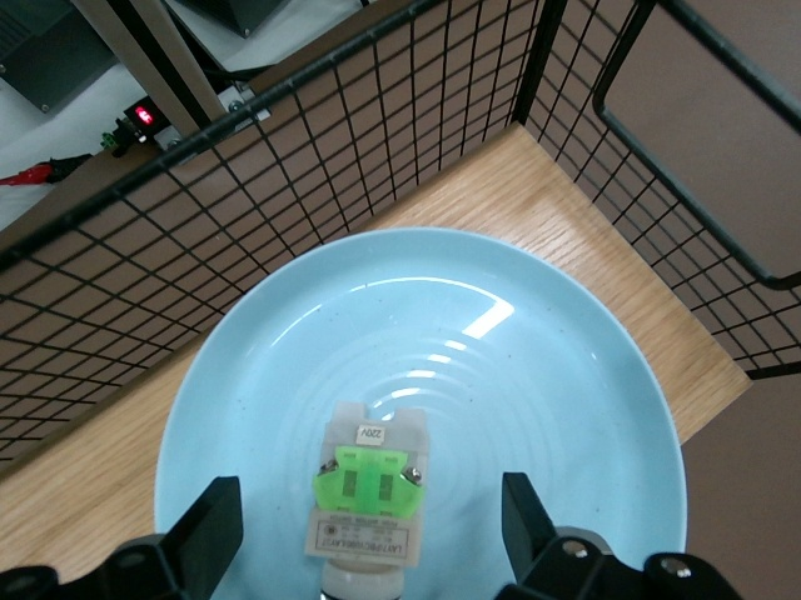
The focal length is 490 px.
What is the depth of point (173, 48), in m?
0.311
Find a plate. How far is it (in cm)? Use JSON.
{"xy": [452, 324], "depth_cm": 20.1}
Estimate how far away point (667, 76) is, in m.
0.419
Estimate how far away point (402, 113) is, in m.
0.417
